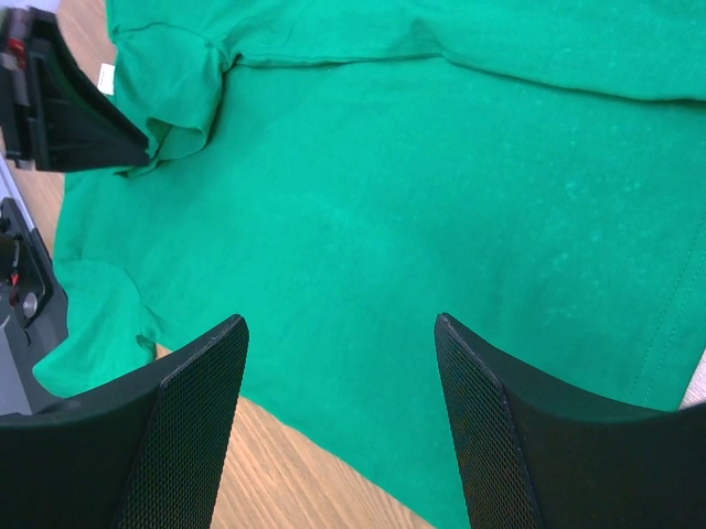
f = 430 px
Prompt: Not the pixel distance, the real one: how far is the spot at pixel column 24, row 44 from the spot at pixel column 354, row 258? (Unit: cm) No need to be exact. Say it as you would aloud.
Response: Twenty-six centimetres.

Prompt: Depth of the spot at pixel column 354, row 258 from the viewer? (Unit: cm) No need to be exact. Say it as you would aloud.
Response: Thirty centimetres.

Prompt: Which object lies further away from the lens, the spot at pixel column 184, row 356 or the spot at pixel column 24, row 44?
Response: The spot at pixel column 24, row 44.

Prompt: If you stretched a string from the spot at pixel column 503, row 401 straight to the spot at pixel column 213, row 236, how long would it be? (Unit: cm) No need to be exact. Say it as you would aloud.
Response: Thirty-three centimetres.

